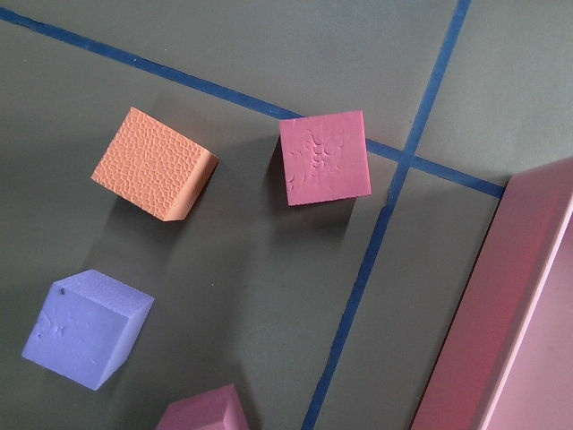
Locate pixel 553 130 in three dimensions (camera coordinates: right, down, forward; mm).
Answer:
(226, -70, 348)

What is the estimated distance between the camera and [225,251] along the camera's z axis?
350 millimetres

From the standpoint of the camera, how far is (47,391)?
0.352m

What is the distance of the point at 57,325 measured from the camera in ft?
0.965

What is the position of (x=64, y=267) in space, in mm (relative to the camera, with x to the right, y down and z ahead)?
(-189, 46, 350)

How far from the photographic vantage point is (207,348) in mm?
352

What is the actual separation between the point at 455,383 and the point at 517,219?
5.12 inches

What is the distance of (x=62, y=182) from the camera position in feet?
1.141

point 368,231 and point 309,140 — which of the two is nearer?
point 309,140

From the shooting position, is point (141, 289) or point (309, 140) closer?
point (309, 140)

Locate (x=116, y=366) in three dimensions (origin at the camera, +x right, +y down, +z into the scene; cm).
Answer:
(-13.5, 12.2, 32.8)

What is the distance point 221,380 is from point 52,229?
19.2 centimetres

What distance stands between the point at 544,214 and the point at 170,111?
29.1 cm

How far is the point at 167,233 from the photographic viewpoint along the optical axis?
34.9 centimetres

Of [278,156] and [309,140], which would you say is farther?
[278,156]

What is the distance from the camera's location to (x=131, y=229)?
34.9 cm

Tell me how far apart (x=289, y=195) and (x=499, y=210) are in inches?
7.21

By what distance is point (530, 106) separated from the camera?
34.7 cm

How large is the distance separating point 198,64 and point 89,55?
92mm

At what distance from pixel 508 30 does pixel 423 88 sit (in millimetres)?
86

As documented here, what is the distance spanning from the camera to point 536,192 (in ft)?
0.965
